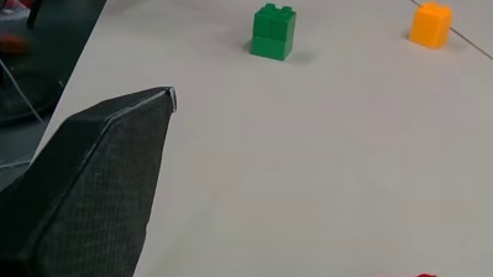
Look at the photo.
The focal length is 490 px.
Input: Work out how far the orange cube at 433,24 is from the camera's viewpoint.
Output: 0.500m
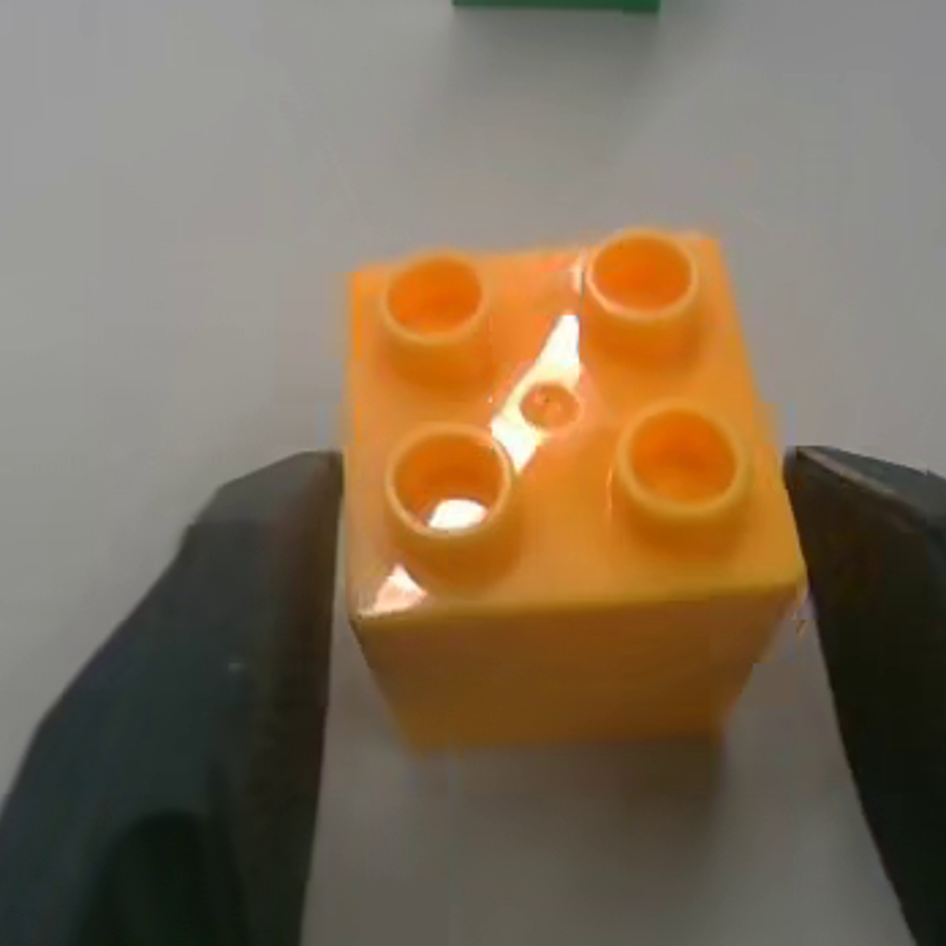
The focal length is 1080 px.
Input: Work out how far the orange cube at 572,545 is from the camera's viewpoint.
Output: 0.080m
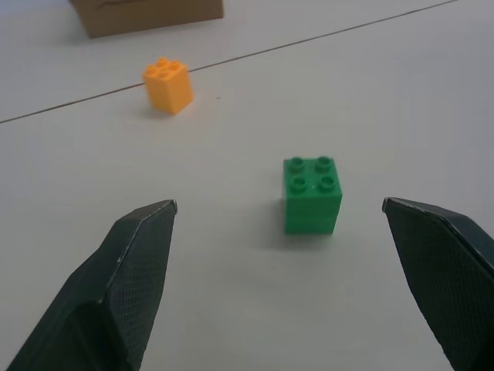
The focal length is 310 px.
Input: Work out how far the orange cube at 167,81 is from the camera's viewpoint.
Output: 0.262m
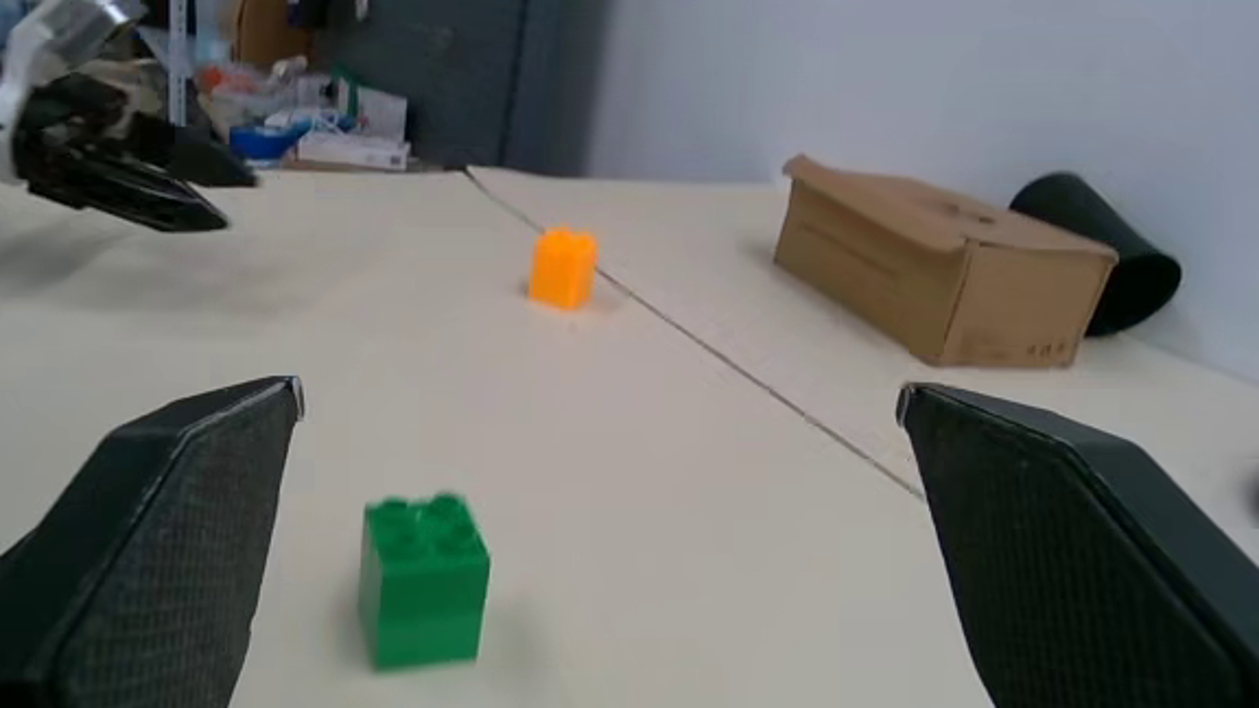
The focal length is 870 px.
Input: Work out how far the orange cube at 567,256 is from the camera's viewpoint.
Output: 0.519m
